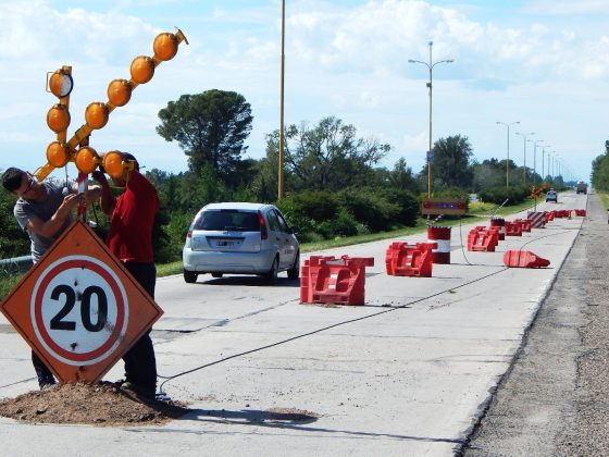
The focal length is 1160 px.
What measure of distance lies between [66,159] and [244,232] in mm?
13149

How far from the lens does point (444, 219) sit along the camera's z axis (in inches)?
3105

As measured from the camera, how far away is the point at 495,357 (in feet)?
39.3

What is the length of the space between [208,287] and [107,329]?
502 inches

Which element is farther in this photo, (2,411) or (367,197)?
(367,197)

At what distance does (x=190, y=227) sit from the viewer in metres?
21.9

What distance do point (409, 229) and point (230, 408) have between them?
61182 mm

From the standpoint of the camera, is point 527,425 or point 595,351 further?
point 595,351

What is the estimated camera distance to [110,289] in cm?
831

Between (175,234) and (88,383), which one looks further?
(175,234)

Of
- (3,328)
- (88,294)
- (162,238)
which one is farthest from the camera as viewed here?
(162,238)

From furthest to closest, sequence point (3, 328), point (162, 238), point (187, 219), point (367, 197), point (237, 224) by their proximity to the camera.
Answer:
point (367, 197) → point (187, 219) → point (162, 238) → point (237, 224) → point (3, 328)

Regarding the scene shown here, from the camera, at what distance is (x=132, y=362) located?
8604mm

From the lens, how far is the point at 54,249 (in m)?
8.39

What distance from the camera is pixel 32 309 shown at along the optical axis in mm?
8405

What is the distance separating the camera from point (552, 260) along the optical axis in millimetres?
32717

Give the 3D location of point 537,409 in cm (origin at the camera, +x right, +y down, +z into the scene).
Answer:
(182, 141, 905)

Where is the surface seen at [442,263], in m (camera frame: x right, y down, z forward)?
(3.51, 0.90, 29.59)

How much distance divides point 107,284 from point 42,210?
0.96 meters

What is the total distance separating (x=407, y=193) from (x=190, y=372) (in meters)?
68.0

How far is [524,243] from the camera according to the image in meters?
45.7

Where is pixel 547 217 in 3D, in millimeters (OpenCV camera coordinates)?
(16790, -789, 80233)

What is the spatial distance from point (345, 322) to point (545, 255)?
72.2 ft
